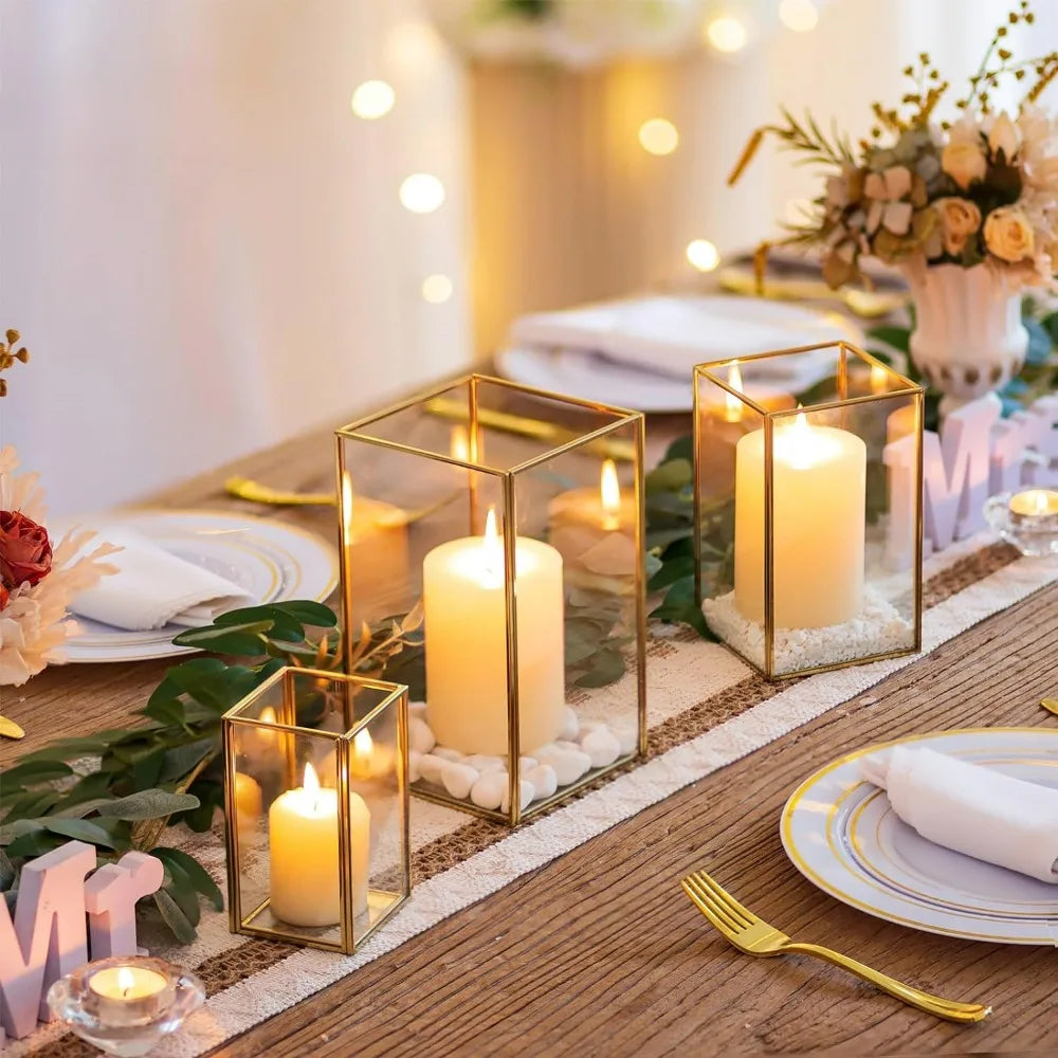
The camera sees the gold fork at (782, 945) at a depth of 1.23 m.
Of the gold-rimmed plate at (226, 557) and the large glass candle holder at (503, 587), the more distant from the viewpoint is the gold-rimmed plate.
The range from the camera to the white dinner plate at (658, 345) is 1.99 m.
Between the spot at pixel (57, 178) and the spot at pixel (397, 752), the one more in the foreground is the spot at pixel (397, 752).
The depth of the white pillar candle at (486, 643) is 1.37 m.
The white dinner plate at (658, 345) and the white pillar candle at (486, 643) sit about 0.67 m from each other.
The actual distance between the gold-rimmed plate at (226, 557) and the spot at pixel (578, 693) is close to 0.35 m.
